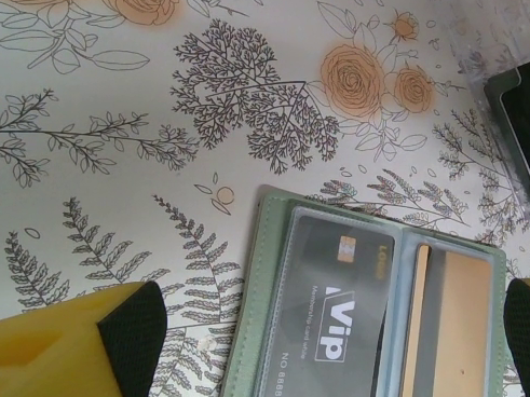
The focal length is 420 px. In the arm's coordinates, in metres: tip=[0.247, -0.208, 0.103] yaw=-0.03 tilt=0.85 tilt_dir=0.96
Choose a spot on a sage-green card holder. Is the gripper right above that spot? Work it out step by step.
Sage-green card holder: at (255, 297)
Going straight down, the gripper lands at: (213, 275)
Gap right in the picture ~ 0.016 m
Gap up in the picture ~ -0.010 m
Picture right, in the arm's axes = (cos(yaw), sin(yaw)) = (cos(-0.03), sin(-0.03)) = (1.000, -0.030)
Picture up, in the arm's axes = (-sin(yaw), cos(yaw)) = (0.030, 1.000)
Move = gap right * picture right + gap up * picture up = 0.016 * (1.000, -0.030) + (-0.010) * (0.030, 1.000) = (0.016, -0.010) m
New position = tip + move = (0.247, -0.208) + (0.016, -0.010) = (0.263, -0.218) m
Distance to move = sqrt(0.016**2 + (-0.010)**2) = 0.019 m
Lined up (within 0.02 m)? 0.019 < 0.02, so yes
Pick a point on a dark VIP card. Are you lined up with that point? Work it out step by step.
Dark VIP card: at (333, 319)
Going straight down, the gripper lands at: (213, 275)
Gap right in the picture ~ 0.051 m
Gap up in the picture ~ -0.020 m
Picture right, in the arm's axes = (cos(yaw), sin(yaw)) = (cos(-0.03), sin(-0.03)) = (1.000, -0.030)
Picture up, in the arm's axes = (-sin(yaw), cos(yaw)) = (0.030, 1.000)
Move = gap right * picture right + gap up * picture up = 0.051 * (1.000, -0.030) + (-0.020) * (0.030, 1.000) = (0.050, -0.022) m
New position = tip + move = (0.247, -0.208) + (0.050, -0.022) = (0.297, -0.230) m
Distance to move = sqrt(0.050**2 + (-0.022)**2) = 0.055 m
Lined up (within 0.02 m)? 0.055 >= 0.02, so no
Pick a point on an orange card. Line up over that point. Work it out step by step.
Orange card: at (462, 319)
Going straight down, the gripper lands at: (213, 275)
Gap right in the picture ~ 0.129 m
Gap up in the picture ~ -0.027 m
Picture right, in the arm's axes = (cos(yaw), sin(yaw)) = (cos(-0.03), sin(-0.03)) = (1.000, -0.030)
Picture up, in the arm's axes = (-sin(yaw), cos(yaw)) = (0.030, 1.000)
Move = gap right * picture right + gap up * picture up = 0.129 * (1.000, -0.030) + (-0.027) * (0.030, 1.000) = (0.128, -0.031) m
New position = tip + move = (0.247, -0.208) + (0.128, -0.031) = (0.375, -0.239) m
Distance to move = sqrt(0.128**2 + (-0.031)**2) = 0.132 m
Lined up to begin with (within 0.02 m)? 0.132 >= 0.02, so no
